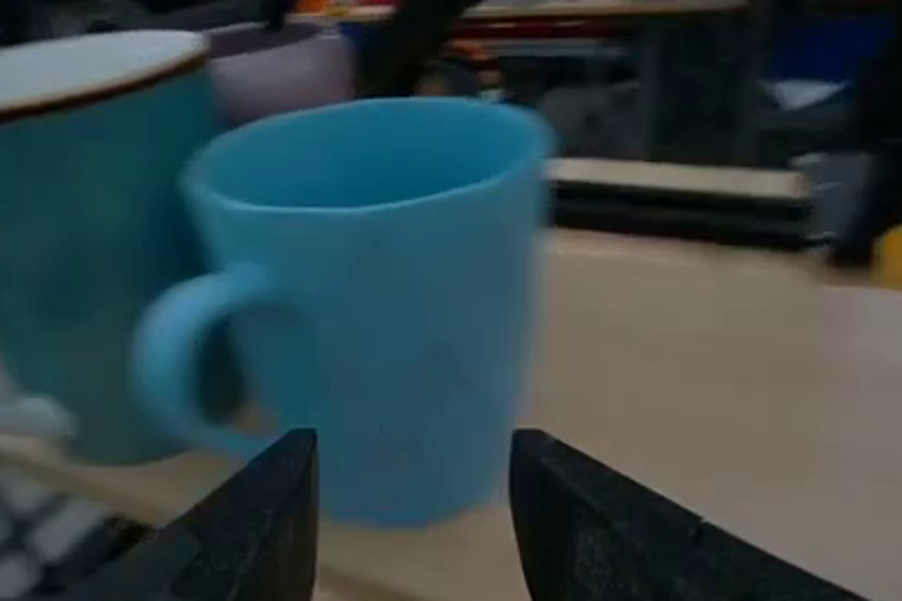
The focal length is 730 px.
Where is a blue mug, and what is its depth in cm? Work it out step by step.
Position in the image: (372, 350)
Opposite edges: (205, 276), (529, 330)
Apparent size = sqrt((529 - 205)^2 + (330 - 276)^2) = 328 px
Physical size ≈ 8.0 cm
Distance from the camera = focal length * physical size / apparent size = 730 * 8.0 / 328 = 17.8 cm
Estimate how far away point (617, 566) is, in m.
0.073
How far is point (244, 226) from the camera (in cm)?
15.4
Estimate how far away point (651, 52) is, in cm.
266.6
